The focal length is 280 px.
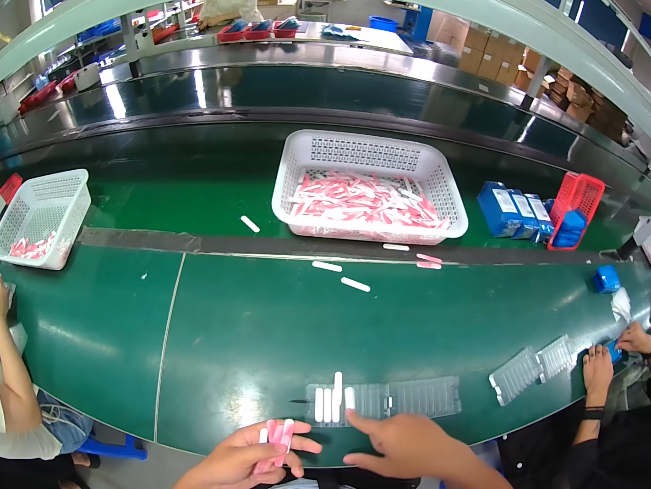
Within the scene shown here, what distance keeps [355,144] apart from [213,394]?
0.58 meters

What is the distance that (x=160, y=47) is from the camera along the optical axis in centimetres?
117.0

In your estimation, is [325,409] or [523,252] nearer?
[325,409]

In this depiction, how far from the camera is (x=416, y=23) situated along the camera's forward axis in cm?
352.7

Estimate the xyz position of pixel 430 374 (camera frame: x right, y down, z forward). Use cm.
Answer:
(16.9, 21.1, 40.1)

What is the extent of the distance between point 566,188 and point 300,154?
68.1 cm

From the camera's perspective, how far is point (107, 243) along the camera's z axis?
472 millimetres

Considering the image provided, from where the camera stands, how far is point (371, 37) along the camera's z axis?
147.4 centimetres

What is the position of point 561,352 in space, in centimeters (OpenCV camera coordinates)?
(50.0, 23.6, 41.1)

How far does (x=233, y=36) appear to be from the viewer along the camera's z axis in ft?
4.09

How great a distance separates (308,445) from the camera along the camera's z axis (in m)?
0.27

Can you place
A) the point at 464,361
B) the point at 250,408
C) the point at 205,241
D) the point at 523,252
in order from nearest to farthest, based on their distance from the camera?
the point at 250,408
the point at 464,361
the point at 205,241
the point at 523,252

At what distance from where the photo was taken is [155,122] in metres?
0.74

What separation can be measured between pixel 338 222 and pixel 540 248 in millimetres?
539

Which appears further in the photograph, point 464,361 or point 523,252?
point 523,252

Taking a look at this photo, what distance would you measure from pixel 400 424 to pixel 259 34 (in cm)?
178.6

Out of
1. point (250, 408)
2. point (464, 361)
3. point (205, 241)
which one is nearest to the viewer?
point (250, 408)

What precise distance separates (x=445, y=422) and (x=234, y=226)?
508 millimetres

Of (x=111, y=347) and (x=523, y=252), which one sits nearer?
(x=111, y=347)

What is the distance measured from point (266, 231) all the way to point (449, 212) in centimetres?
36.5

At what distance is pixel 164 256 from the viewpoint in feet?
1.54

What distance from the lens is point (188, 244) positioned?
0.49 metres

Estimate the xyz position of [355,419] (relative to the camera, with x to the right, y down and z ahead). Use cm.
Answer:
(3.9, 23.7, 32.9)
